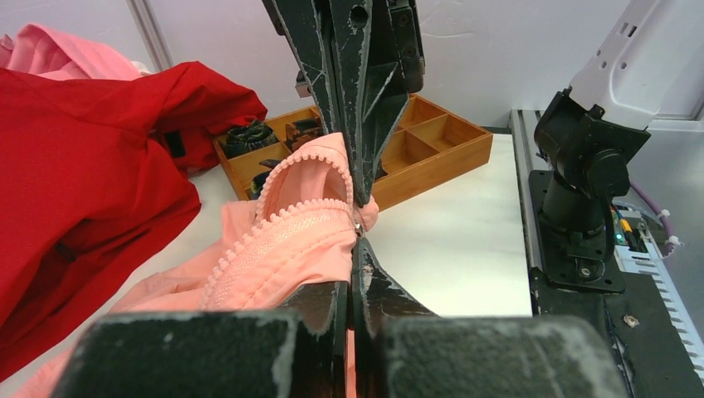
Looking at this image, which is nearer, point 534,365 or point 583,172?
point 534,365

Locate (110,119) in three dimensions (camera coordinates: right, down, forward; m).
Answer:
(-0.270, -0.088, 0.387)

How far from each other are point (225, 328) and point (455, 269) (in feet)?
1.235

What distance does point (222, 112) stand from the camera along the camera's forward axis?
52.8cm

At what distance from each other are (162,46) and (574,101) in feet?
2.573

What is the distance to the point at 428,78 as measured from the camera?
0.663 m

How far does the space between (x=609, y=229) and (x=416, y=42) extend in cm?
32.7

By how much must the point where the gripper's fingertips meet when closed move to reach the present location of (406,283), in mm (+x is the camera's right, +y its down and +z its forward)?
(53, 69, 227)

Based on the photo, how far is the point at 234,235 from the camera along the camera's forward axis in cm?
34.8

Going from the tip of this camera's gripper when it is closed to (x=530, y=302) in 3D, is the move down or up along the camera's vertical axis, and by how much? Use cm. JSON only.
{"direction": "down", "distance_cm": 8.1}

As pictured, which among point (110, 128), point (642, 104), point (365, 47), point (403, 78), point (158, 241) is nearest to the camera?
point (365, 47)

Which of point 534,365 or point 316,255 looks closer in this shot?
point 534,365

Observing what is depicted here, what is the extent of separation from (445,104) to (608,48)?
0.386 meters

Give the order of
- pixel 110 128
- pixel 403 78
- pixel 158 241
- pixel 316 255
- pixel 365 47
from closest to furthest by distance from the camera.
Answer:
pixel 316 255 < pixel 365 47 < pixel 403 78 < pixel 110 128 < pixel 158 241

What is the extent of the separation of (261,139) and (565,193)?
0.400m

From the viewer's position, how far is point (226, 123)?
547 millimetres

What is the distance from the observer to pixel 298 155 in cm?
14.8

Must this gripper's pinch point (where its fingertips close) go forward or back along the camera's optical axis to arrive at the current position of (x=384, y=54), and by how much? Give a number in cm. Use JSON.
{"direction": "forward", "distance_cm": 4.0}

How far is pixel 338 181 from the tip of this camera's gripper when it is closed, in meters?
0.027

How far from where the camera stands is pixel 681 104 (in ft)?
1.896

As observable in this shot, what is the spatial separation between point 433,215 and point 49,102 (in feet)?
1.465

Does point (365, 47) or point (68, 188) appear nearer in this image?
point (365, 47)

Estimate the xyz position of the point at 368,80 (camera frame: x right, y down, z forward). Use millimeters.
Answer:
(6, -62, 187)

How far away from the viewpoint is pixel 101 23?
2.187 feet

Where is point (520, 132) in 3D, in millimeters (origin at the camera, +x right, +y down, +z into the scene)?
(272, -113, 597)

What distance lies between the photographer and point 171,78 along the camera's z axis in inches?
17.61

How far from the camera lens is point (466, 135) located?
1.773 feet
